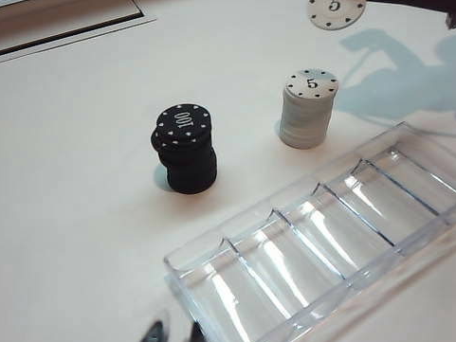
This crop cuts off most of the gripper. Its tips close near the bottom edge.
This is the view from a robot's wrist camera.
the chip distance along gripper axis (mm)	236
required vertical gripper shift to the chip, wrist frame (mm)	up 34
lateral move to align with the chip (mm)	right 85
